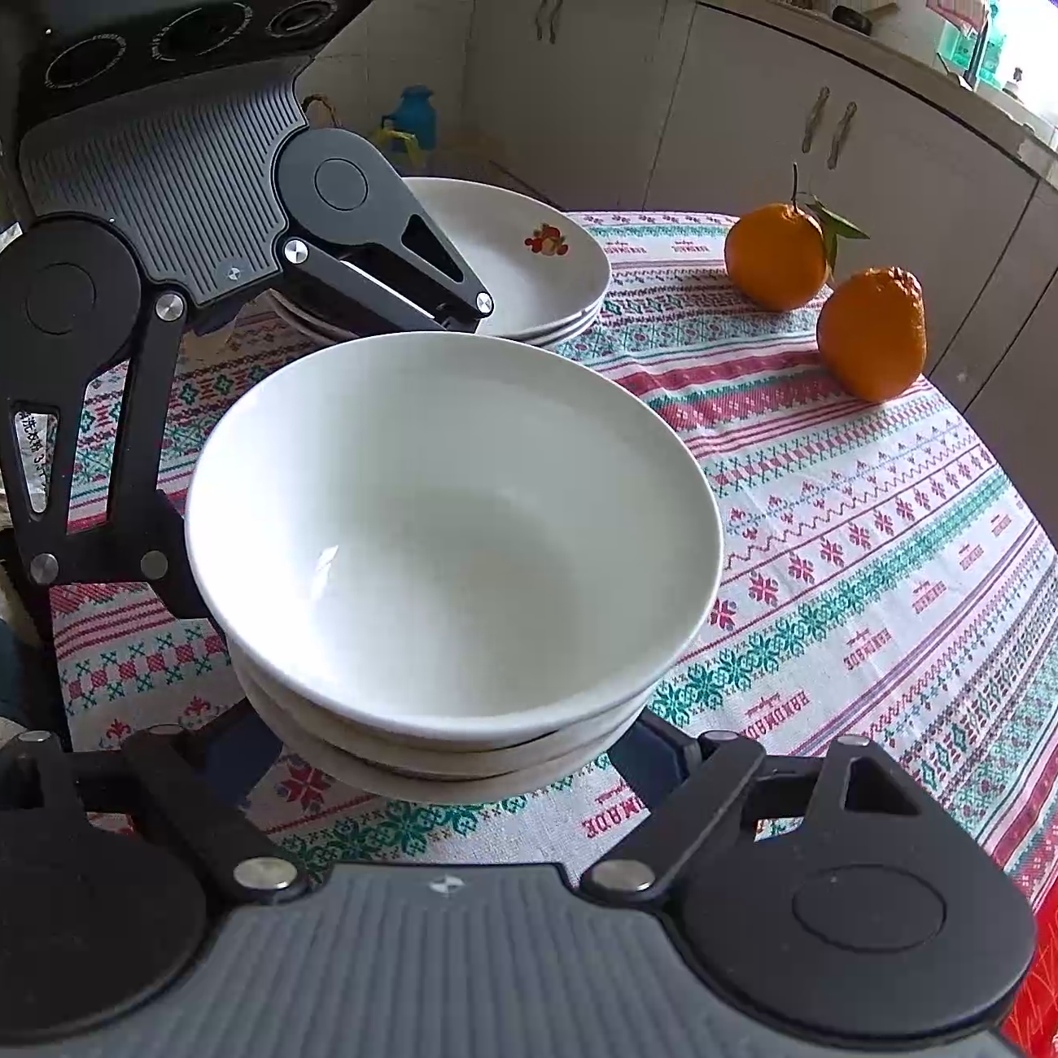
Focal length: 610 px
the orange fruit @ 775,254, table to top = 7.1 cm
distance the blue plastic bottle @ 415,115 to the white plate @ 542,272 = 149.1 cm
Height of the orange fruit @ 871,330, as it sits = 8.5 cm
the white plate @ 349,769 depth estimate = 9.9 cm
